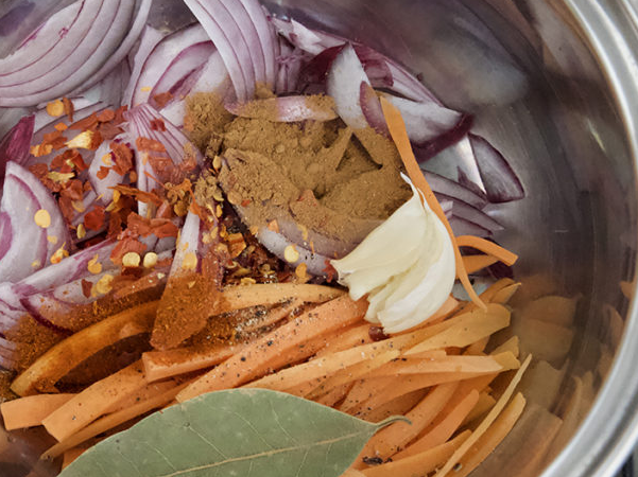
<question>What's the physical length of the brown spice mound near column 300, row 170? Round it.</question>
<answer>Judging from the image, the brown spice mound near column 300, row 170 is about 6 cm long.</answer>
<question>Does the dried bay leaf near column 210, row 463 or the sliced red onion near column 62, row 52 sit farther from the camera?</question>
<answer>In this photo, of the dried bay leaf near column 210, row 463 and the sliced red onion near column 62, row 52, the more distant one is the sliced red onion.</answer>
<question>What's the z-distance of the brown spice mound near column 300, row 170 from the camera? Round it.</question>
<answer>The distance from the camera to the brown spice mound near column 300, row 170 is 21 cm.</answer>
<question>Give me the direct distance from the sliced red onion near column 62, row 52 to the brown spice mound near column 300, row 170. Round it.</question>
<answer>The distance separating the sliced red onion near column 62, row 52 and the brown spice mound near column 300, row 170 is roughly 6 cm.</answer>
